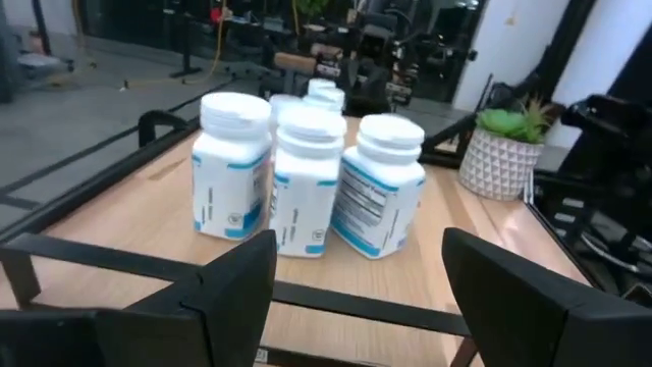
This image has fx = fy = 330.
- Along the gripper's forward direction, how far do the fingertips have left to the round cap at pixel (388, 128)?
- 0.10 m from the fingertips.
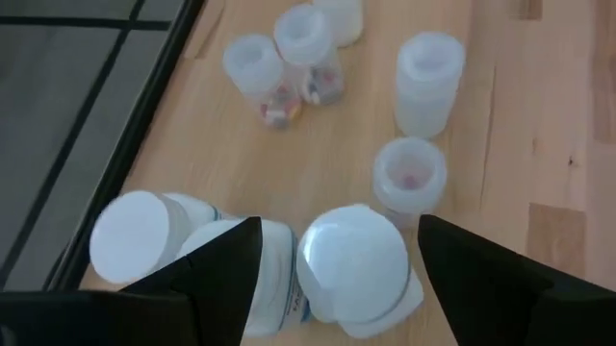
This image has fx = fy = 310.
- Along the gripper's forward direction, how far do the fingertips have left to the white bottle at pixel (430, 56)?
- 0.07 m from the fingertips.
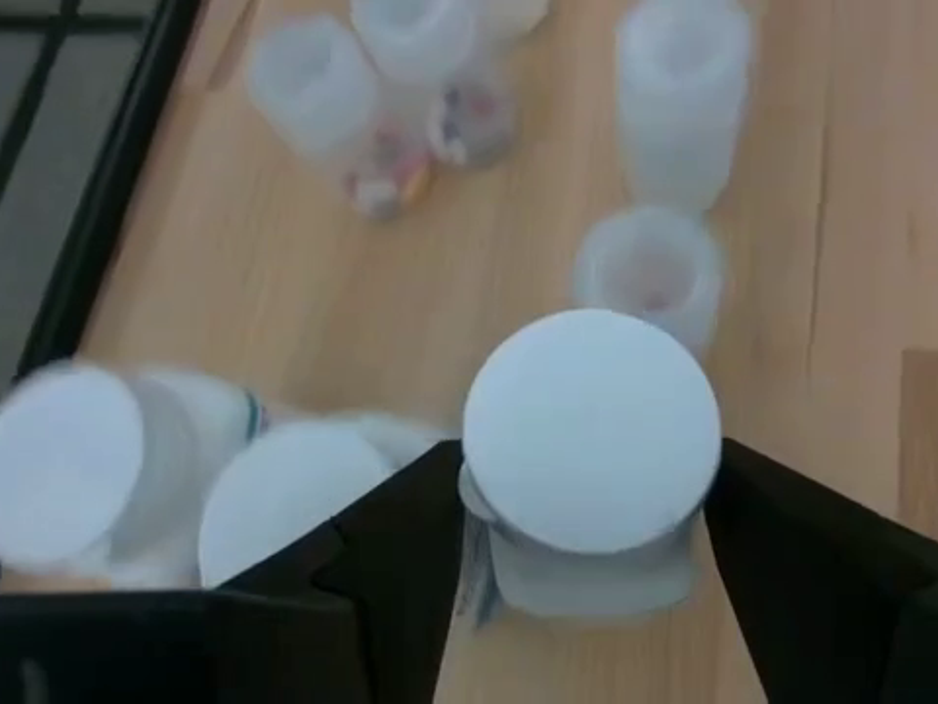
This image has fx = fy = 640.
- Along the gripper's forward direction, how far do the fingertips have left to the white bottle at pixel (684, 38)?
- 0.07 m from the fingertips.
